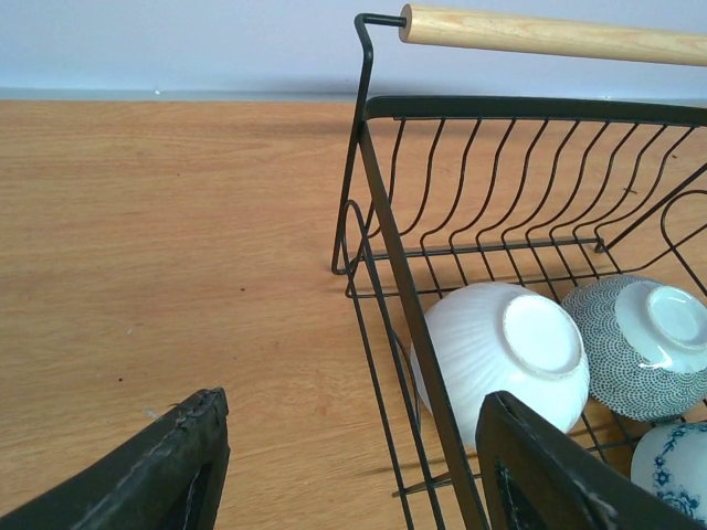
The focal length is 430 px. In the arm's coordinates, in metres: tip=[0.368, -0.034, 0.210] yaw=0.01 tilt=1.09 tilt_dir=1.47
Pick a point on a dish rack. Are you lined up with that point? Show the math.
Dish rack: pixel (484, 223)
Spot straight below the gripper: (283, 512)
Gap right in the image ≈ 0.170 m
Gap up in the image ≈ 0.252 m
Image right, in the arm's axes = (cos(yaw), sin(yaw)) = (cos(0.01), sin(0.01)) = (1.000, 0.010)
Image up, in the arm's axes = (-sin(yaw), cos(yaw)) = (-0.010, 1.000)
Move = gap right * image right + gap up * image up = 0.170 * (1.000, 0.010) + 0.252 * (-0.010, 1.000) = (0.167, 0.254) m
Goal = tip + move = (0.368, -0.034) + (0.167, 0.254) = (0.535, 0.220) m
Length of the move = sqrt(0.167^2 + 0.254^2) = 0.304 m
Lined up (within 0.02 m)? 0.304 >= 0.02, so no
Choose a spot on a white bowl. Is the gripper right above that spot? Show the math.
White bowl: pixel (502, 337)
Spot straight below the gripper: (283, 512)
Gap right in the image ≈ 0.113 m
Gap up in the image ≈ 0.086 m
Image right, in the arm's axes = (cos(yaw), sin(yaw)) = (cos(0.01), sin(0.01)) = (1.000, 0.010)
Image up, in the arm's axes = (-sin(yaw), cos(yaw)) = (-0.010, 1.000)
Move = gap right * image right + gap up * image up = 0.113 * (1.000, 0.010) + 0.086 * (-0.010, 1.000) = (0.112, 0.087) m
Goal = tip + move = (0.368, -0.034) + (0.112, 0.087) = (0.480, 0.053) m
Length of the move = sqrt(0.112^2 + 0.087^2) = 0.142 m
Lined up (within 0.02 m)? 0.142 >= 0.02, so no
